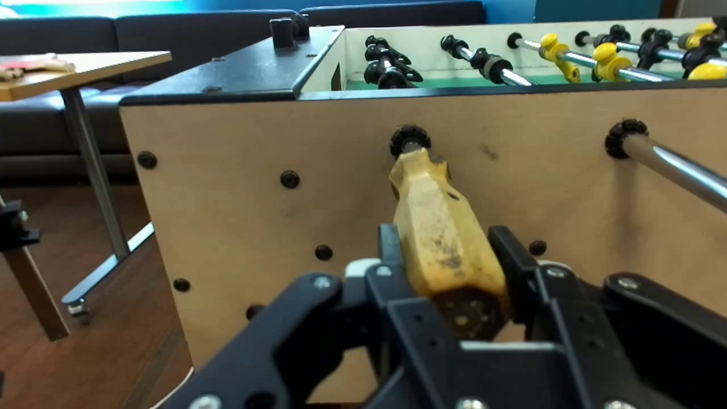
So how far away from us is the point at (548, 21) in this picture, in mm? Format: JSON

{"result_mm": 1875}

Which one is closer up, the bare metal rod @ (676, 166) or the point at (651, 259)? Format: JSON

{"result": "bare metal rod @ (676, 166)"}

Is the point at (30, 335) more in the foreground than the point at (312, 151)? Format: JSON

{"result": false}

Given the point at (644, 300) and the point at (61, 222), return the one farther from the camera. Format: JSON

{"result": "point at (61, 222)"}

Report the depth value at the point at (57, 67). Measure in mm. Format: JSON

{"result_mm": 1119}

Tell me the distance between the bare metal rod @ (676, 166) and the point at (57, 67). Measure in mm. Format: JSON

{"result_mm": 1381}

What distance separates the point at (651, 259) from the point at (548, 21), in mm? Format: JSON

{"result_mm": 1872}

